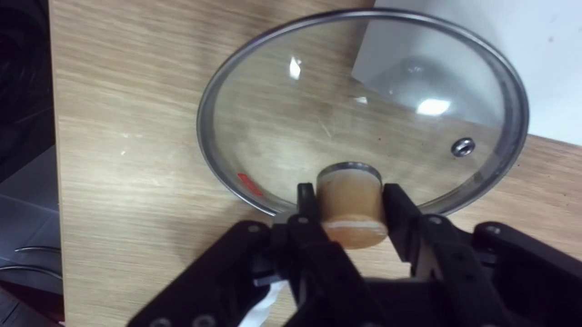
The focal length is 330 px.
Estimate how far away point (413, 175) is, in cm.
23.6
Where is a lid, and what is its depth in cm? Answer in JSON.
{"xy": [376, 110], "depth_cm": 21.9}
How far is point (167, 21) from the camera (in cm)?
19.8
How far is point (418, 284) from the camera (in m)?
0.096
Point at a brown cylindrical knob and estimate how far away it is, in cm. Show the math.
Position in the image: (350, 180)
Opposite edges: (346, 162), (355, 248)
Span in pixels = sqrt((355 - 346)^2 + (248 - 162)^2) = 86 px
Real span ≈ 4.2 cm
Distance = focal length * real span / span in pixels = 330 * 4.2 / 86 = 16.1 cm
